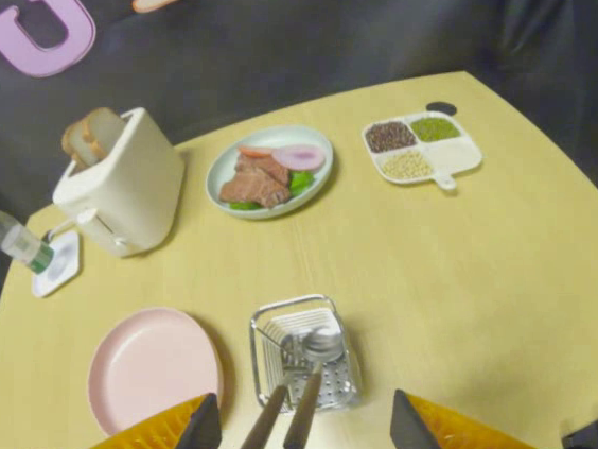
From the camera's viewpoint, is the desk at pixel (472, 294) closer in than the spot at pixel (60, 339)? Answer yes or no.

Yes

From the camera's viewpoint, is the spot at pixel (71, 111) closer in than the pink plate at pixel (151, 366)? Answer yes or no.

No

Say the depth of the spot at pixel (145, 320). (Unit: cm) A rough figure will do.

The depth is 40 cm.

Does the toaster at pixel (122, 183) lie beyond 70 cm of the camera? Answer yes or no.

No

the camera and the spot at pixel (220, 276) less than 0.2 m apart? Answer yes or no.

No

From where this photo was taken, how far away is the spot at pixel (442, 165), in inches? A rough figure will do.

18 in, roughly.

